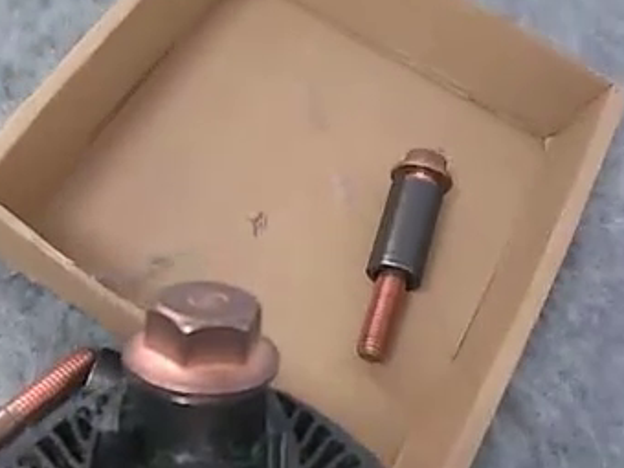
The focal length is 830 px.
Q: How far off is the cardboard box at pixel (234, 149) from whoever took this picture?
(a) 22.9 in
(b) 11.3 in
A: (b)
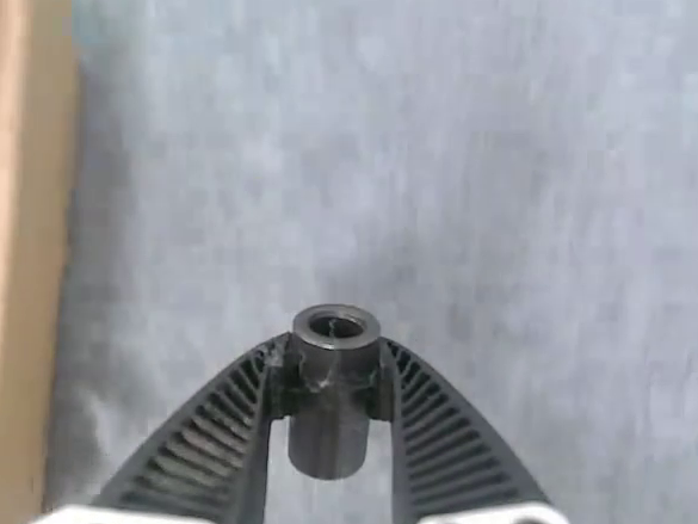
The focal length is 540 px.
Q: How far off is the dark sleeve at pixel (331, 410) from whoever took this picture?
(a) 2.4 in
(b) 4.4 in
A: (b)
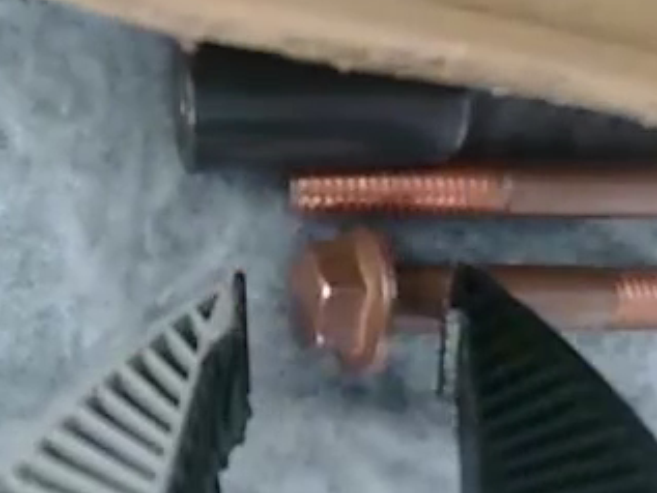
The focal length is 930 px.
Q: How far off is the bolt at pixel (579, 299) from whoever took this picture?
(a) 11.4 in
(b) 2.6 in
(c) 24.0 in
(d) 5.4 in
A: (d)
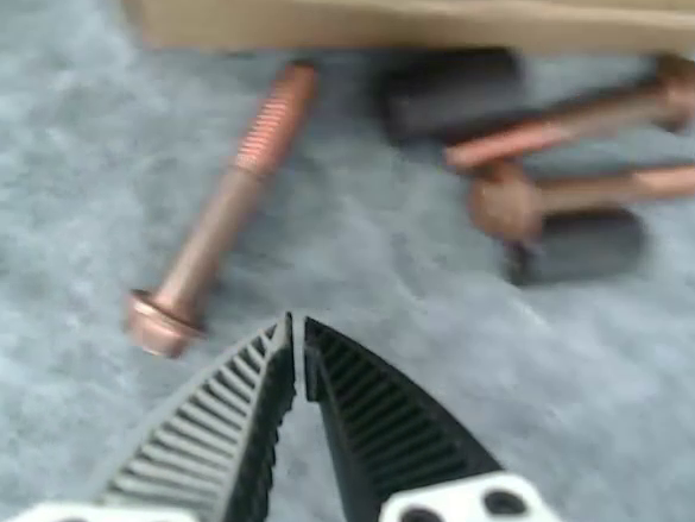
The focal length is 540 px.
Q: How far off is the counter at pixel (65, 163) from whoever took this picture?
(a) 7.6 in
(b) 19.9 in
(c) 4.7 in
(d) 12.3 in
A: (c)
